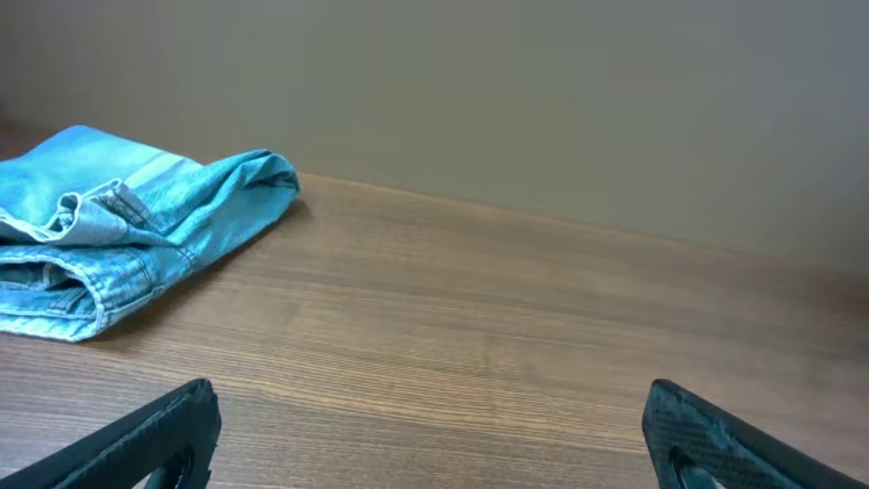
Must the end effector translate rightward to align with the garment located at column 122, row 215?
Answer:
no
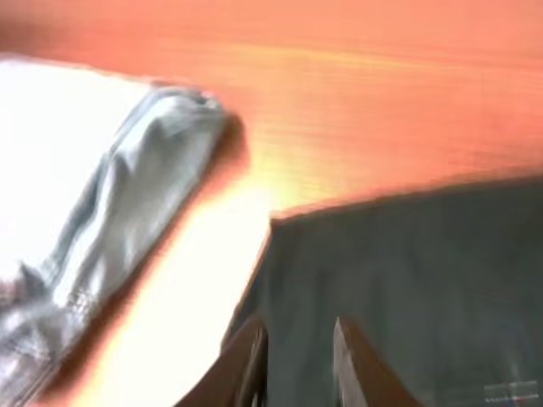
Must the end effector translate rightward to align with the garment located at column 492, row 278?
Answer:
yes
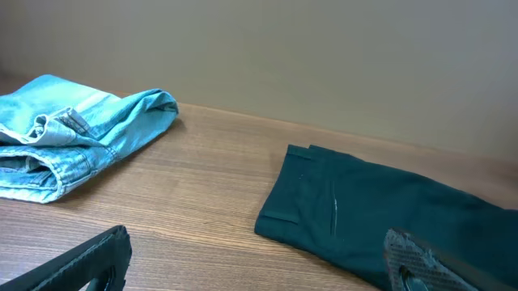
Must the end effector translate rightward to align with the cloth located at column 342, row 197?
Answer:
yes
